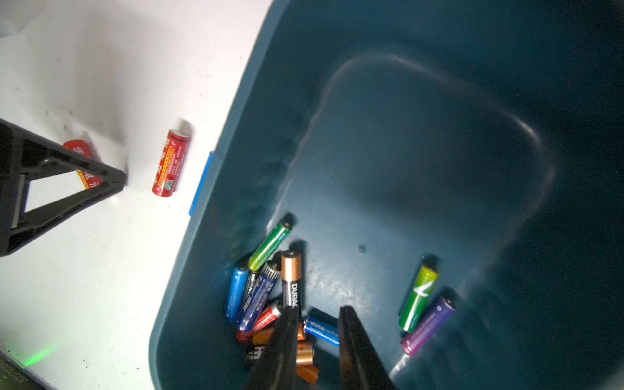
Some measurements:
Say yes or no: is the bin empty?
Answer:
No, it has batteries inside.
how much further back is the black-and-copper battery at (291, 280) compared to the dark teal storage box at (256, 101)
No need to be exact.
Answer:
roughly 58 mm
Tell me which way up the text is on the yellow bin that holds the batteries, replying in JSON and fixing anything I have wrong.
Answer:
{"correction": "The bin holding the batteries is dark teal, not yellow", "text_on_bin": "none that can be seen"}
Which is closest to the camera between the spot at (497, 374) and the spot at (389, 345)?
Answer:
the spot at (497, 374)
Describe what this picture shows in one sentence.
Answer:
A dark bin with a number of colourful batteries in it sits on a white surface, with black gripper fingers at the bottom edge and another black gripper-like object on the left near two red items.
State how much farther from the camera the spot at (241, 268) is than the spot at (310, 47). No need to be exact.
Answer:
roughly 53 mm
Would the spot at (374, 227) be more than 300 mm from the camera in this shot?
Answer:
no
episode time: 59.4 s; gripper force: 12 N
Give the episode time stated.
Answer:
59.4 s
